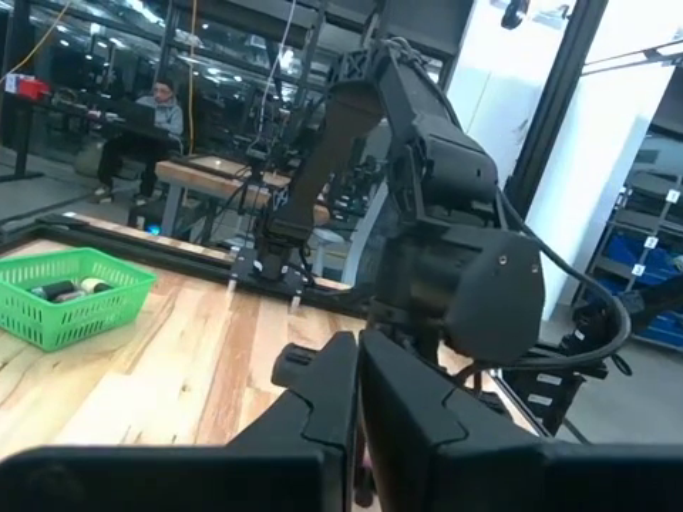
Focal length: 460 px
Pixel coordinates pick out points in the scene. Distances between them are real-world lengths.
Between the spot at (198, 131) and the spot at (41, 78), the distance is 1.30 m.
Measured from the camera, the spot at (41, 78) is 3.52 m away.
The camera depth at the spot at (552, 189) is 3.71 m.
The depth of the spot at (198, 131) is 3.65 m.
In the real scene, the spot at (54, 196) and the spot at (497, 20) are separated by 3.82 m, point to point.
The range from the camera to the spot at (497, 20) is 3.76 m.
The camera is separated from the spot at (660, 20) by 3.41 m.
